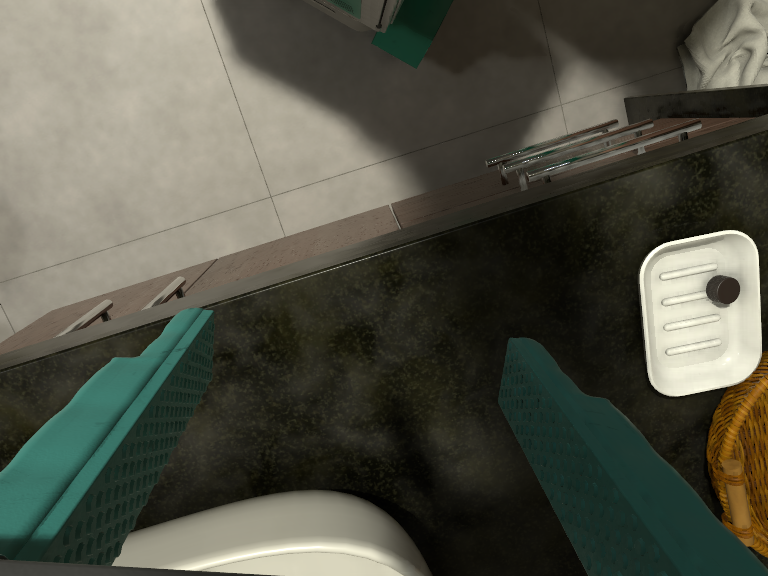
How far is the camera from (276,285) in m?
0.47

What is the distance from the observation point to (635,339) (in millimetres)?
495

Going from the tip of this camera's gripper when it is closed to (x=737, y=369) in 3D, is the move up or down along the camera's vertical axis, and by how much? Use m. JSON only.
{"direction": "down", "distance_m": 0.041}

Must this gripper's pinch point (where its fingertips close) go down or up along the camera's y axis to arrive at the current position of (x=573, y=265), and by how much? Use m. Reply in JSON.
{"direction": "up", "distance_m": 0.040}

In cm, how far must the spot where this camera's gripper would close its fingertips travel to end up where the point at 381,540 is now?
23.4

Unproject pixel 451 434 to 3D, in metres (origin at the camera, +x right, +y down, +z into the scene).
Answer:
(0.055, 0.119, 0.508)

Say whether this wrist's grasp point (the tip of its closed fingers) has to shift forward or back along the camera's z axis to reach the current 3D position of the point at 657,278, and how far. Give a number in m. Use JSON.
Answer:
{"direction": "forward", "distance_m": 0.269}

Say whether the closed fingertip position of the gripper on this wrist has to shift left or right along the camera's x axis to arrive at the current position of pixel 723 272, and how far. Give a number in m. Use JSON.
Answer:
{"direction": "right", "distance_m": 0.268}

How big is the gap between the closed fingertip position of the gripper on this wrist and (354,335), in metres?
0.28

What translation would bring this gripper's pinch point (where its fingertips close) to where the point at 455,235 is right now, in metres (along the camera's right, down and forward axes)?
(0.061, -0.062, 0.259)

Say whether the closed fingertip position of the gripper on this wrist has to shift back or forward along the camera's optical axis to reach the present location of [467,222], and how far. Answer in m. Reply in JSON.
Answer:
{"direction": "forward", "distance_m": 0.263}

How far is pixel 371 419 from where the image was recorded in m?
0.50

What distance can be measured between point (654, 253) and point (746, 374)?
0.13 metres

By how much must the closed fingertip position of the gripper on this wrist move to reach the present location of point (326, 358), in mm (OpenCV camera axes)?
(-37, 32, 279)

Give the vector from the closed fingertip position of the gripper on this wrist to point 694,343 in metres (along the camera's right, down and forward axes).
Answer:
(0.252, 0.021, 0.284)

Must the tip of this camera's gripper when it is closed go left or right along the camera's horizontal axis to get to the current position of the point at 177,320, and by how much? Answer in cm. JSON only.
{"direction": "left", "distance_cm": 5.4}

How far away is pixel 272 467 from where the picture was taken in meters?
0.51

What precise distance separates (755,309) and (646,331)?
0.277 feet

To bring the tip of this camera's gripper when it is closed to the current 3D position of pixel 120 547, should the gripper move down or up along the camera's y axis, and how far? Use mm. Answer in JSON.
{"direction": "down", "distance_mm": 27}

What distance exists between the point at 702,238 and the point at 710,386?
4.68 inches
